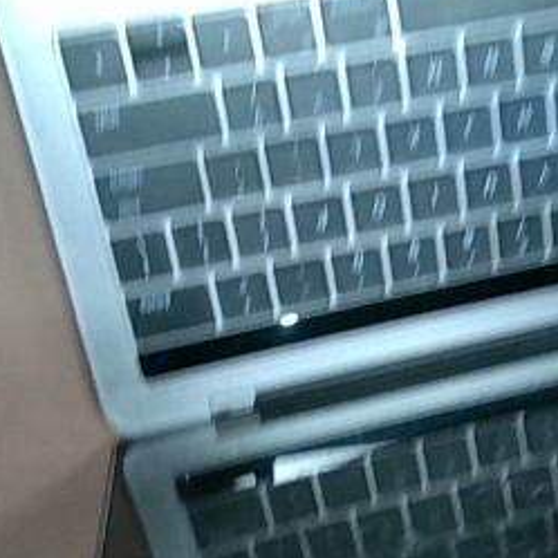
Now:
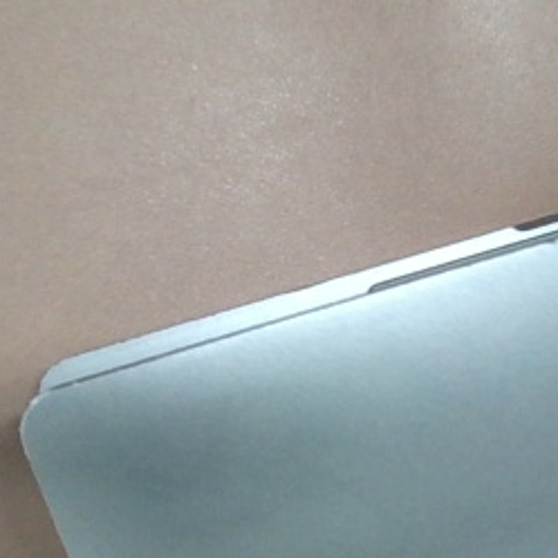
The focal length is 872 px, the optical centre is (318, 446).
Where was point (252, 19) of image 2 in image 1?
out of view
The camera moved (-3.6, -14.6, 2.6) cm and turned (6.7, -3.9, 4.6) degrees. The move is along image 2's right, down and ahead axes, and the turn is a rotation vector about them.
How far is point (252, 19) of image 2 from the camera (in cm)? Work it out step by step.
Match in image 1: out of view, so can't triangulate
Depth ≈ 19.7 cm
